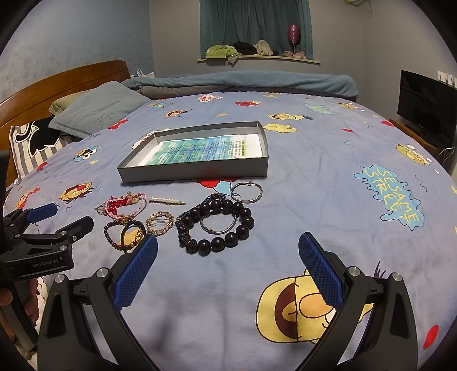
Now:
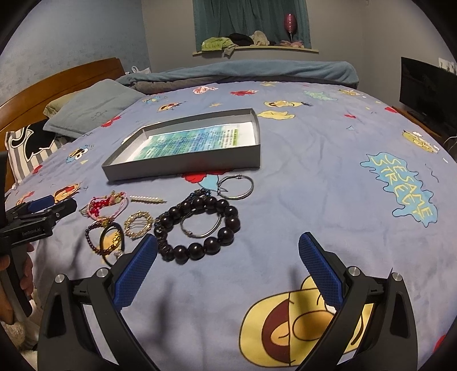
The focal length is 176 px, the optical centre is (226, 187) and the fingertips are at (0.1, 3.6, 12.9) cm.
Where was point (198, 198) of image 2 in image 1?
[216, 200]
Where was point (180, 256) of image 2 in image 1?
[204, 249]
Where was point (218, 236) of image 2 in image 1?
[237, 232]
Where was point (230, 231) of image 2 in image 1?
[246, 227]
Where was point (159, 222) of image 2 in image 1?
[181, 221]
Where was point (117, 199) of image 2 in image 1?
[134, 199]
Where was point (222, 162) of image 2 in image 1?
[233, 171]
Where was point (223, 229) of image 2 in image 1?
[240, 226]
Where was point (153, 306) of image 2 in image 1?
[178, 293]
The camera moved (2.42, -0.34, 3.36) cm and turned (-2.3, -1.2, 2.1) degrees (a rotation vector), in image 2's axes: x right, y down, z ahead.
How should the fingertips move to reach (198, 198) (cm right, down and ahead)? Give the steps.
Match in image 1: (216, 200)
Lens distortion: small
Corrected for the turn = (216, 200) rotated by (2.3, 1.2, -2.1) degrees = (220, 193)
Shift in x = 220 - 198 = 22 px
Pixels from centre = 220 - 226 = -6 px
Depth = (focal length × move right - pixels from centre × move ahead) / shift = (176 × 2.42 - (-6) × 3.36) / 22 = (425.92 - (-20.16)) / 22 = 446.08 / 22 = 20.3 cm
Right of the camera = (x - centre x) × depth / focal length = (198 - 226) × 20.3 / 176 = -3.2 cm
Down from the camera = (y - centre y) × depth / focal length = (198 - 187) × 20.3 / 176 = 1.3 cm
Offset = (right, down, depth) - fingertips = (-3.2, 1.3, 20.3) - (0.1, 3.6, 12.9) = (-3.3, -2.3, 7.4) cm
Between the fingers? no
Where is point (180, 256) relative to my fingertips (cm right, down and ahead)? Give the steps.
Match in image 1: (204, 249)
Lens distortion: too large to triangulate
Estimated depth ≈ 14.6 cm
Right of the camera ≈ -4.1 cm
Down from the camera ≈ 6.3 cm
Offset = (right, down, depth) - fingertips = (-4.1, 6.3, 14.6) - (0.1, 3.6, 12.9) = (-4.2, 2.7, 1.7) cm
Between the fingers? no
